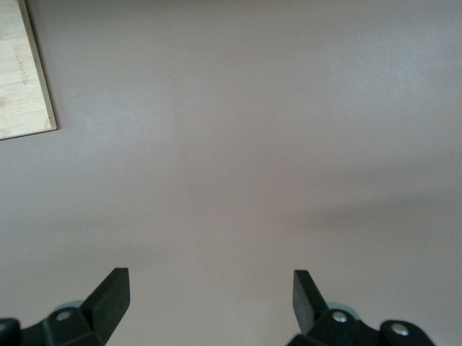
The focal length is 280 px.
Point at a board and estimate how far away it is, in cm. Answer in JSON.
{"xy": [26, 112], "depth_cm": 51.6}
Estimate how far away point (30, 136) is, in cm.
53.7
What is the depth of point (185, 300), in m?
0.58
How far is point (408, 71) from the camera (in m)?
0.49
